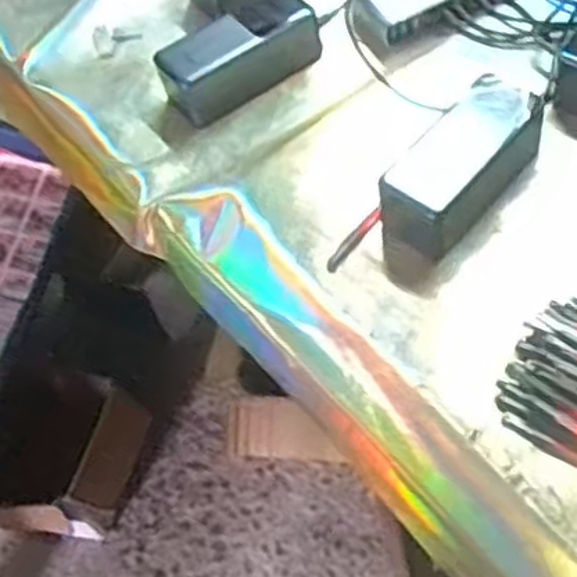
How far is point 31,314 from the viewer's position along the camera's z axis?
1029 mm

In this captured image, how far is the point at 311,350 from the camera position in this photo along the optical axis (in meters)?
0.57

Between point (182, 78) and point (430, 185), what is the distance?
224 mm

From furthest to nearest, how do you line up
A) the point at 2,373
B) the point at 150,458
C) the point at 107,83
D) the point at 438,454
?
the point at 150,458, the point at 2,373, the point at 107,83, the point at 438,454

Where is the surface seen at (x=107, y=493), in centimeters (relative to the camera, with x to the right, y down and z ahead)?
(-20.4, 23.2, 107.3)

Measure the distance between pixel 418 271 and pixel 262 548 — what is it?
22.82 inches

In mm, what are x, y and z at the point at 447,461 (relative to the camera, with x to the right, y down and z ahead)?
(93, 100, 513)

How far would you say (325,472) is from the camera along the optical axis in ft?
3.48

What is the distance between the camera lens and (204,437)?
113.1cm

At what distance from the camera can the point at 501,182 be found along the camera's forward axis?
0.58 metres

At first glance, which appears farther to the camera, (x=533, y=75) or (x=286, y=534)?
(x=286, y=534)

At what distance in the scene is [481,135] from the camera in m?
0.56

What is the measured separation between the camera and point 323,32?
702 mm

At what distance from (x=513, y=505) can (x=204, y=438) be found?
2.245 feet

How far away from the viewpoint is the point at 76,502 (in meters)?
1.03

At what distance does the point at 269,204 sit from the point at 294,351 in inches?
4.28

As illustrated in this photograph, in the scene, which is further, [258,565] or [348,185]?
[258,565]

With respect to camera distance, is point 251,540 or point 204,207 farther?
point 251,540

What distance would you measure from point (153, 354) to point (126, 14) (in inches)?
18.86

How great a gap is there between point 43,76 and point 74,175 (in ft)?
0.32

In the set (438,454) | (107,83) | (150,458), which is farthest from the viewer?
(150,458)

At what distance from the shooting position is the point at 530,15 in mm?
678

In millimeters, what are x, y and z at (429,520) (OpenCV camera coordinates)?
(84, 136, 525)
